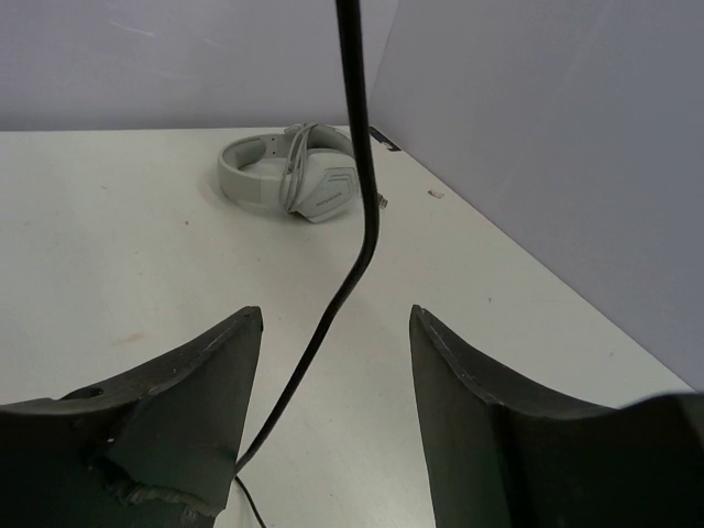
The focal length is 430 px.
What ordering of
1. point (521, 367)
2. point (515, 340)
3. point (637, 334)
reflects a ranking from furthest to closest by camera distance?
point (637, 334)
point (515, 340)
point (521, 367)

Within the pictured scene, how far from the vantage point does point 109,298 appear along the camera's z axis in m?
0.421

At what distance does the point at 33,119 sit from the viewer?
24.15 inches

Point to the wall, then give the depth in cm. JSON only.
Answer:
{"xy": [529, 164], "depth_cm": 68.4}

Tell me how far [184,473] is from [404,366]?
0.390m

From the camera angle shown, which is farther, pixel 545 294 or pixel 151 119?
pixel 151 119

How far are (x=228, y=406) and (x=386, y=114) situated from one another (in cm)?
89.0

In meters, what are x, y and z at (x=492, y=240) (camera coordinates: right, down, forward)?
(0.230, -0.050, 0.708)

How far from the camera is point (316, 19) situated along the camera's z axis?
2.460 ft

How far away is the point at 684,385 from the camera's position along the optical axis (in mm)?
559

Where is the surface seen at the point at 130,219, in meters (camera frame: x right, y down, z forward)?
(-0.267, -0.062, 0.515)

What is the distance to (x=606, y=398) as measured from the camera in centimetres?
50.1

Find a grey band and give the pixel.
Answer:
(288, 176)

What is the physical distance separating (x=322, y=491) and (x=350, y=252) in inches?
12.44

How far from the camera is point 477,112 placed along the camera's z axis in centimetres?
73.7

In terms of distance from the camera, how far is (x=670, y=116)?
1.721 ft

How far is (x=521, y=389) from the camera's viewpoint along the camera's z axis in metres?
0.078

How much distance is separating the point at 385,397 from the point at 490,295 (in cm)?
25.0

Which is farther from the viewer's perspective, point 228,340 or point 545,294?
point 545,294

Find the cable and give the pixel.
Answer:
[371,221]
